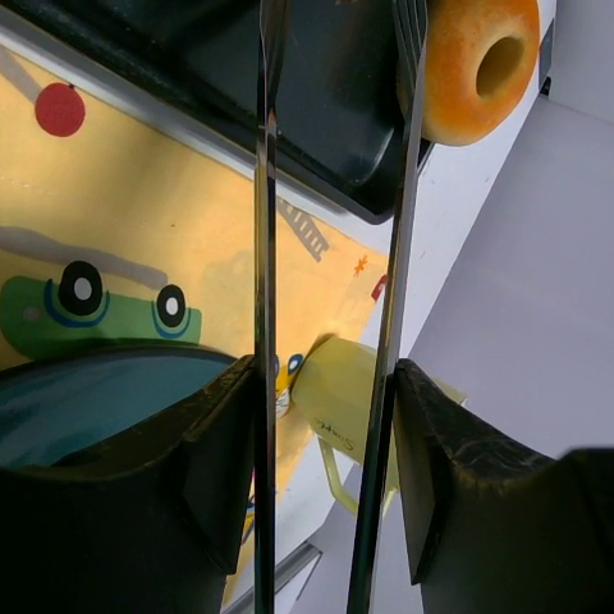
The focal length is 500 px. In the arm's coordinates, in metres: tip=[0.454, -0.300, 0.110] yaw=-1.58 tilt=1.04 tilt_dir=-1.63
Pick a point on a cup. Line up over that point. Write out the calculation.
Cup: at (342, 409)
Where the gripper would land: (121, 260)
Error right in the picture ~ 0.068 m
Error up in the picture ~ -0.189 m
Picture right, in the arm's axes = (cos(yaw), sin(yaw)) = (cos(-1.58), sin(-1.58)) = (-0.009, -1.000)
Picture up, in the arm's axes = (-sin(yaw), cos(yaw)) = (1.000, -0.009)
Move = error right * picture right + error up * picture up = 0.068 * (-0.009, -1.000) + (-0.189) * (1.000, -0.009) = (-0.190, -0.066) m
New position = tip + move = (0.454, -0.300) + (-0.190, -0.066) = (0.264, -0.366) m
Length of the move = sqrt((-0.190)**2 + (-0.066)**2) = 0.201 m
Already lined up (within 0.02 m)? 0.201 >= 0.02, so no
